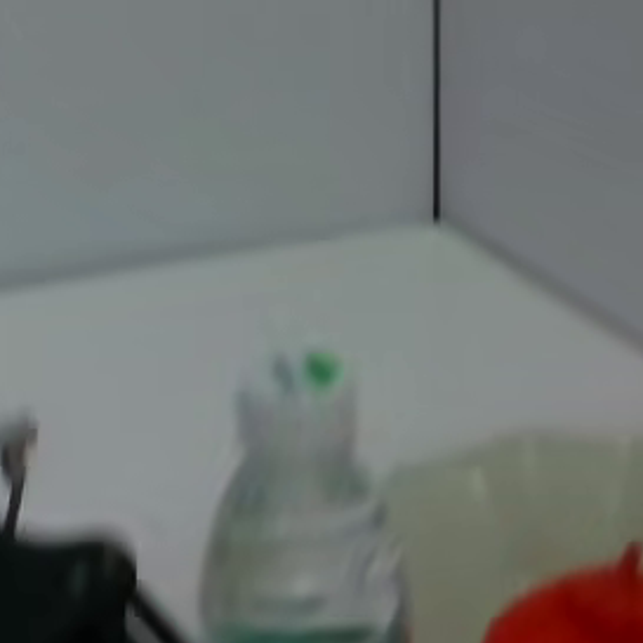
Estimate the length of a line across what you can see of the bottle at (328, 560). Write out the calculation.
Actual size ~ 5.3 cm
Opposite edges: (203, 570), (398, 555)
Size in pixels = sqrt((398 - 203)**2 + (570 - 555)**2) = 196 px
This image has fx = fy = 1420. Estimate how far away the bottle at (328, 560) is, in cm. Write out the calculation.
Depth = focal length * actual size / size in pixels = 1420 * 5.3 / 196 = 38.4 cm
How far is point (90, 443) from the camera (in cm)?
70.8
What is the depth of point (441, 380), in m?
0.755
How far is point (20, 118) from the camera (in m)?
0.872
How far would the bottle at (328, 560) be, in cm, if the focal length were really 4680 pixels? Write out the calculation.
Depth = focal length * actual size / size in pixels = 4680 * 5.3 / 196 = 126.6 cm
